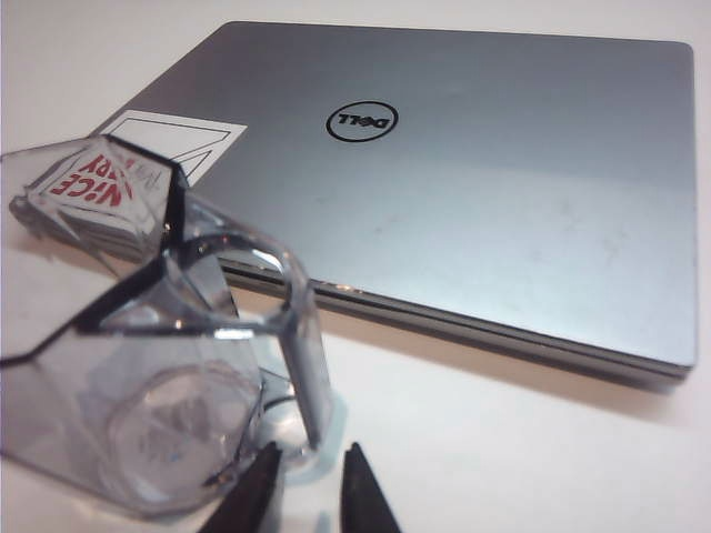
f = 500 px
[request] The laptop: still ahead of the fingertips after they advance 400 millimetres in the direction they face? Answer yes or no.
[reply] No.
[request] Sideways, where's the laptop compared to the fingertips? A rough figure will do.
[reply] Right 57 millimetres.
